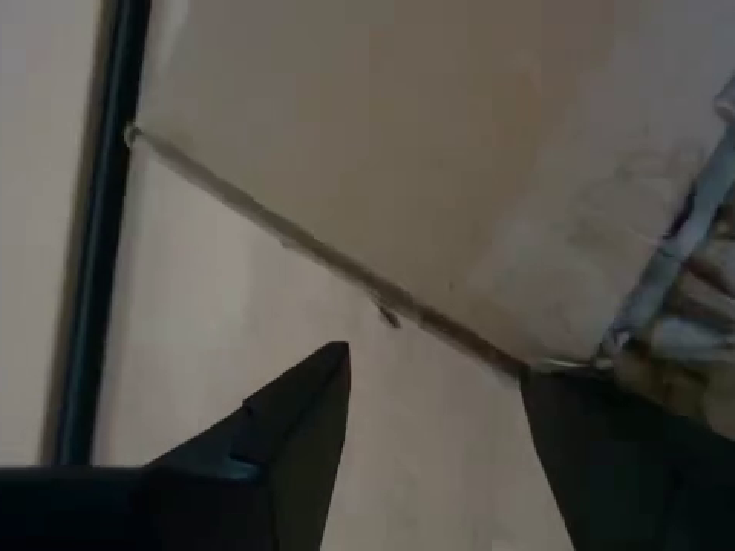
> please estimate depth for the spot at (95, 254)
The camera is 15.4 in from the spot at (95, 254).
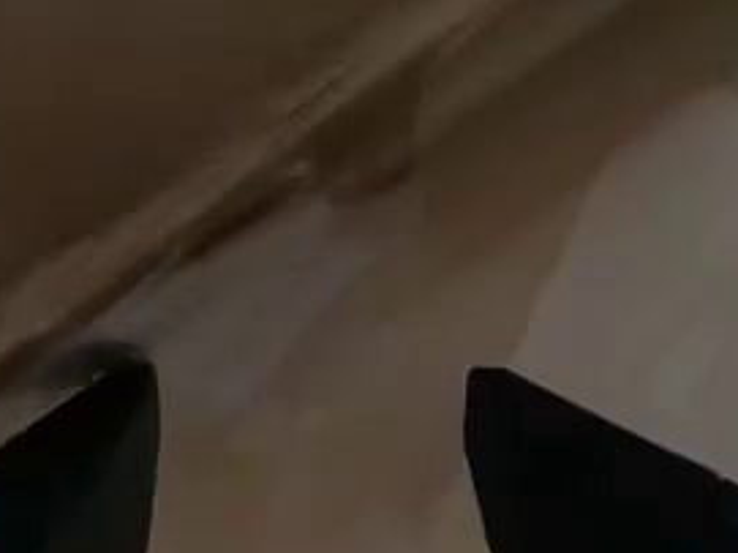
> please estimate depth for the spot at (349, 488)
The camera is 8.6 in from the spot at (349, 488).
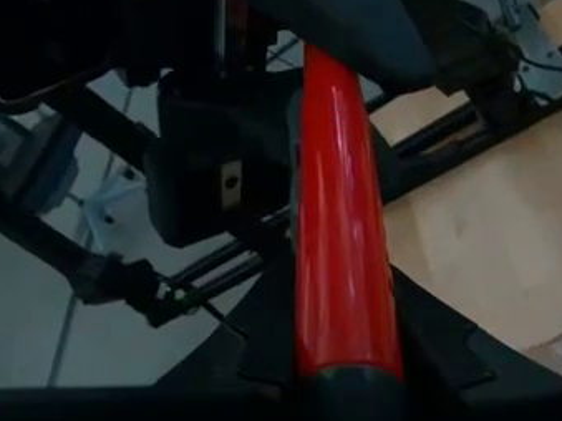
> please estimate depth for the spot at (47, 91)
The camera is 6.4 in from the spot at (47, 91).
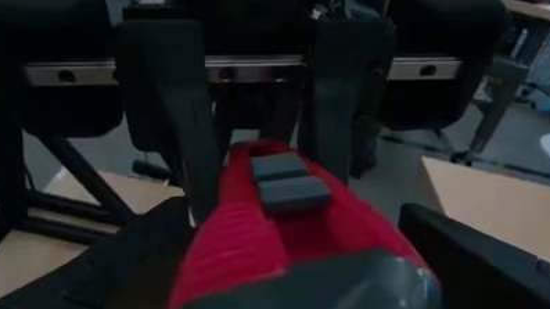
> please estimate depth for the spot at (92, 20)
The camera is 6.4 in from the spot at (92, 20).
